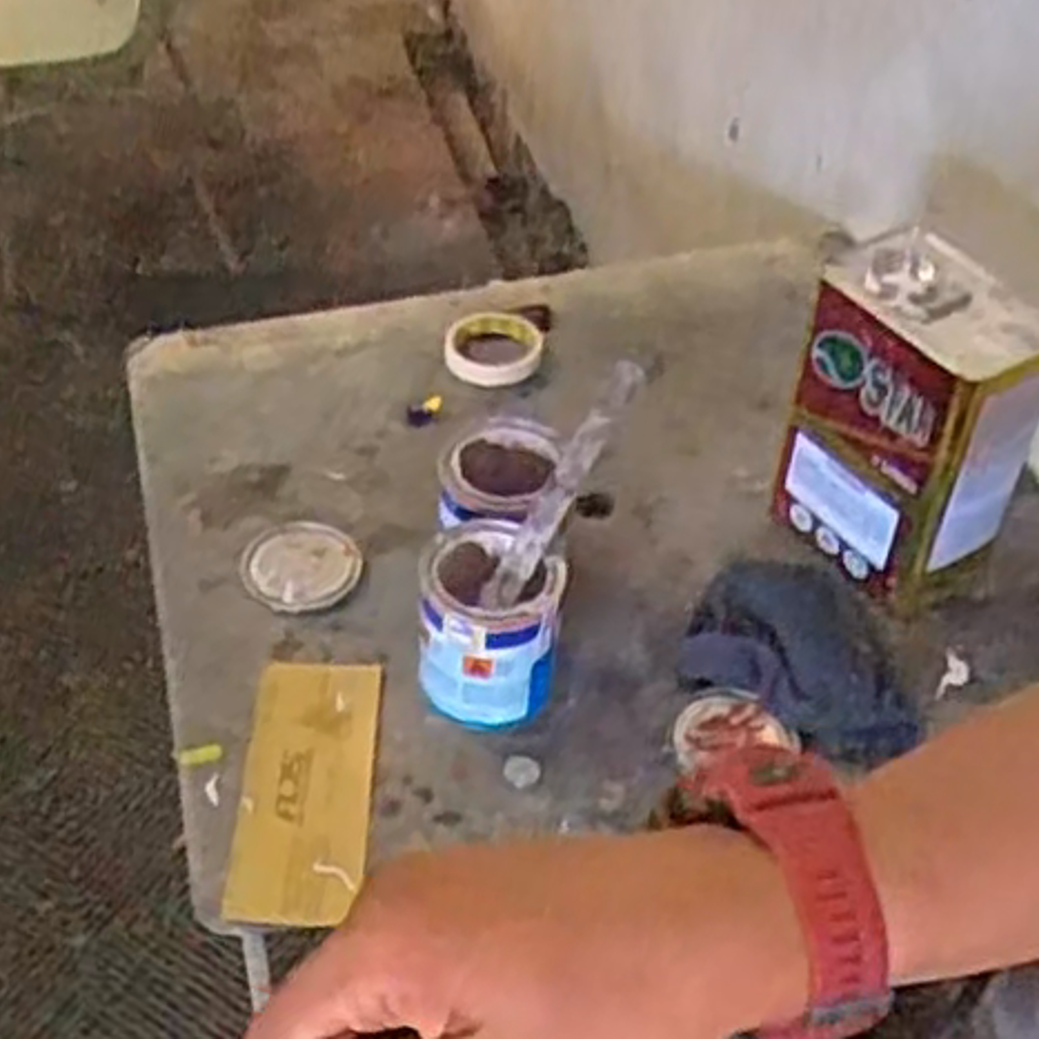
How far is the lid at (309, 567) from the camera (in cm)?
121.8
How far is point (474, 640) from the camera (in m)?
1.024
